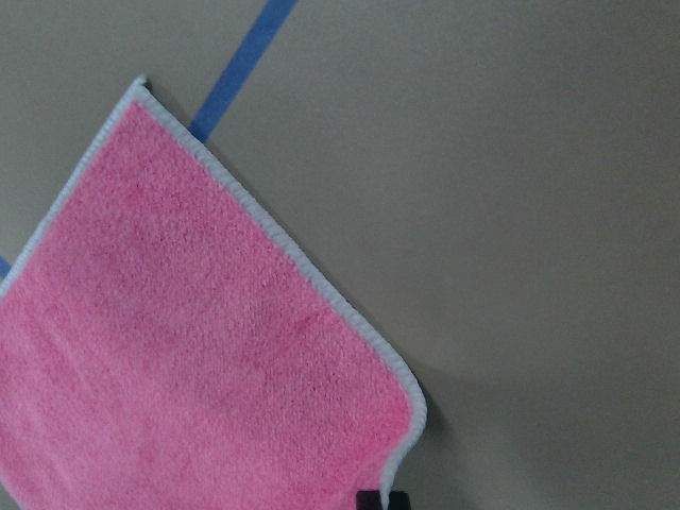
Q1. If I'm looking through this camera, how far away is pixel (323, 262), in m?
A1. Pixel (323, 262) sits about 0.206m away.

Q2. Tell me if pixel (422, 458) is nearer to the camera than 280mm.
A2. yes

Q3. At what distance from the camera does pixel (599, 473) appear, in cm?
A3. About 18.6cm.

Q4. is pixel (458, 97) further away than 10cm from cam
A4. yes

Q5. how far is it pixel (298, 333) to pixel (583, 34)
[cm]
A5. The distance is about 15.4cm.

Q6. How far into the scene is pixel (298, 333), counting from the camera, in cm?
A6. Roughly 21.2cm from the viewpoint.

